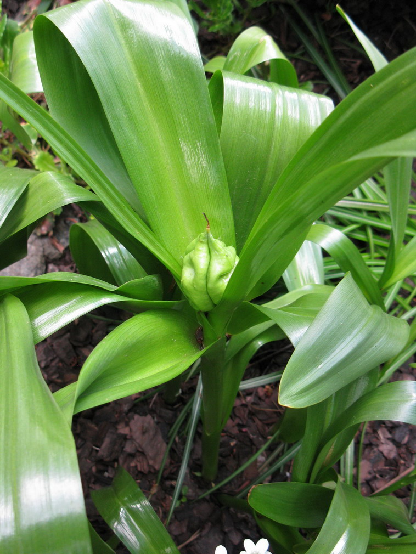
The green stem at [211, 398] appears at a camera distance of 0.341 m.
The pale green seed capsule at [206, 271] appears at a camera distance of 0.267 m.
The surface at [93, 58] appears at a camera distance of 0.279 m.
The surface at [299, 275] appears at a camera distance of 0.410 m.
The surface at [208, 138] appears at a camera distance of 0.293 m.
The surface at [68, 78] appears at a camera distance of 0.311 m.
